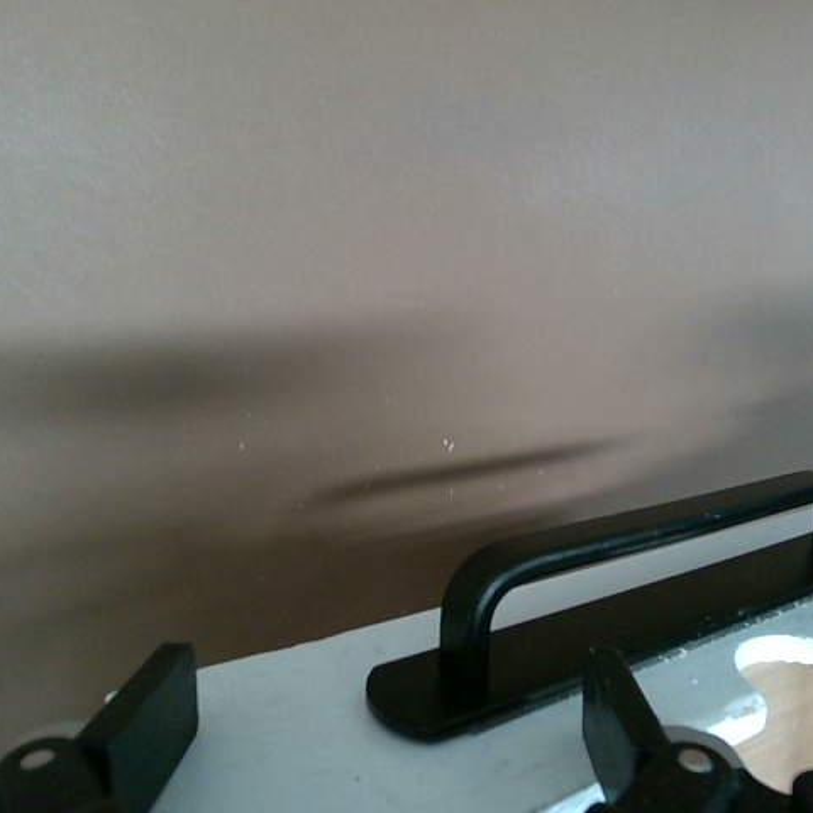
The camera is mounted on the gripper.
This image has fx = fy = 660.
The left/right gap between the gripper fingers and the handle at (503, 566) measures 29 mm right.
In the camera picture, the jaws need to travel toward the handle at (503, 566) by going up.
